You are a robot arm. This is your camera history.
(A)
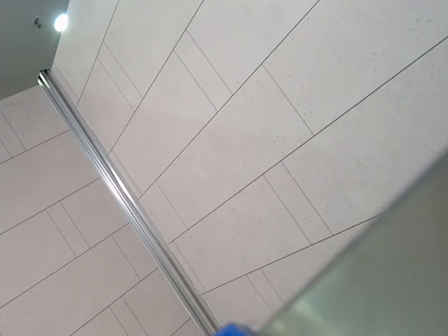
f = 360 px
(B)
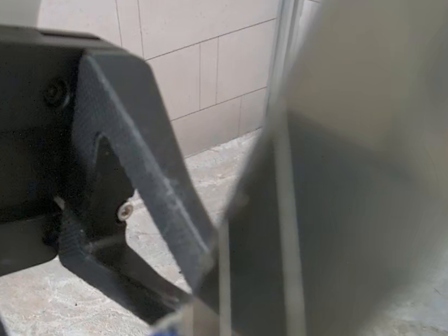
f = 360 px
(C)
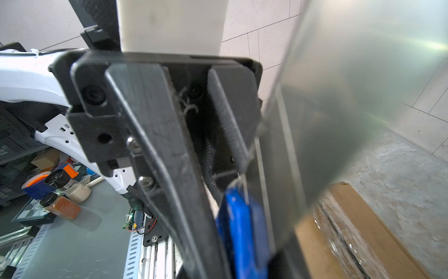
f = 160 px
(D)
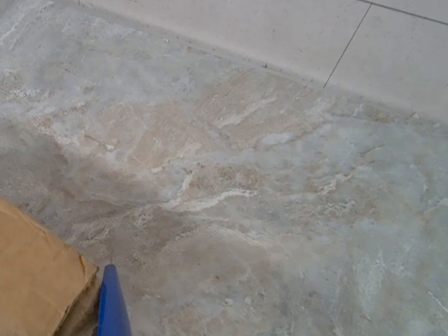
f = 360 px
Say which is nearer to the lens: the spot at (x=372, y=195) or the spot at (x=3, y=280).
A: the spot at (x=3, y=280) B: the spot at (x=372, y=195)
A
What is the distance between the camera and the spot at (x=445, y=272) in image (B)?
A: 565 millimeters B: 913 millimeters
A
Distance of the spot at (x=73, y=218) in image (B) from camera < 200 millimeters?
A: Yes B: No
A
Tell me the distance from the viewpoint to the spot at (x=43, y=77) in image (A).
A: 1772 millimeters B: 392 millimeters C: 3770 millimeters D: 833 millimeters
D
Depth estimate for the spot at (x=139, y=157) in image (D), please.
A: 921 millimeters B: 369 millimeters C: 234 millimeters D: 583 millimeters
B
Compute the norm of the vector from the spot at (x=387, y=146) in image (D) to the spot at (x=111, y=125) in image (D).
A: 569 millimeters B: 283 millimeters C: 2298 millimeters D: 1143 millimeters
B
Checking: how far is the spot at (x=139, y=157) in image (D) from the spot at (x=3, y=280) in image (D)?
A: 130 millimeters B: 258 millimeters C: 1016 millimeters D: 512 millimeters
B
